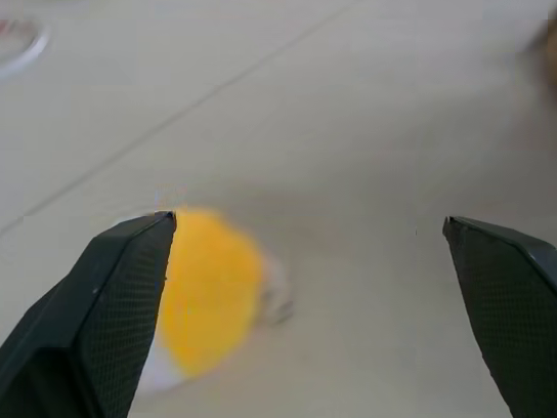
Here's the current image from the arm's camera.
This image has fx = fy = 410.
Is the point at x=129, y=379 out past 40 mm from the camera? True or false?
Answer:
True
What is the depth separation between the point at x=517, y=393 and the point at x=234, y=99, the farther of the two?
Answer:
Depth-wise, the point at x=234, y=99 exceeds the point at x=517, y=393 by 247 mm.
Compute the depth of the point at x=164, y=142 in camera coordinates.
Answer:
The point at x=164, y=142 sits 293 mm from the camera.
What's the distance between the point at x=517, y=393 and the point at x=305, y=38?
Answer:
Taking depth into account, the point at x=517, y=393 and the point at x=305, y=38 are 353 mm apart.
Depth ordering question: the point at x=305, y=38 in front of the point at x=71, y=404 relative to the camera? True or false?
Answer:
False
